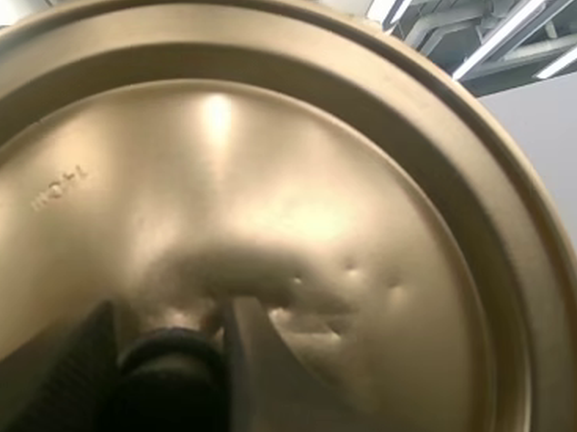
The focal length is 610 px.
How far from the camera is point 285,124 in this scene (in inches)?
5.85

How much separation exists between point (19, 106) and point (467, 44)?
4512 millimetres

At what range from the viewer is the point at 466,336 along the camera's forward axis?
149 millimetres

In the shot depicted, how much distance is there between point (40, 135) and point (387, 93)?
0.08 m

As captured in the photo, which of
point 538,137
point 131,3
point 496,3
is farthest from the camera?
point 496,3

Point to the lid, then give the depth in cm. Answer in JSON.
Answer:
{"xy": [200, 156], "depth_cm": 14.4}

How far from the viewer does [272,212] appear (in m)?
0.14

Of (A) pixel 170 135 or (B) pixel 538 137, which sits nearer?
(A) pixel 170 135

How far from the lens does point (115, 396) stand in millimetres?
111

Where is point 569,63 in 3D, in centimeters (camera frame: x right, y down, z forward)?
(188.1, -102.8, 418.4)

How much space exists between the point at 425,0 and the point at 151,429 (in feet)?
13.49

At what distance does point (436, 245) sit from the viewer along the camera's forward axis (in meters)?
0.15

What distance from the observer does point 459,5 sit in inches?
165.42

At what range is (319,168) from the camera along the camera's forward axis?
14.8cm

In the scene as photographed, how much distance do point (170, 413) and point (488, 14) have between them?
177.93 inches

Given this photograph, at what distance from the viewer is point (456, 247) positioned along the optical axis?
0.490 ft

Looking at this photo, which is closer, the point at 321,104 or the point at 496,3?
the point at 321,104

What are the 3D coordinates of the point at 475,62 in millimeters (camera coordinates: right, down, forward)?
(1237, -1029, 4113)
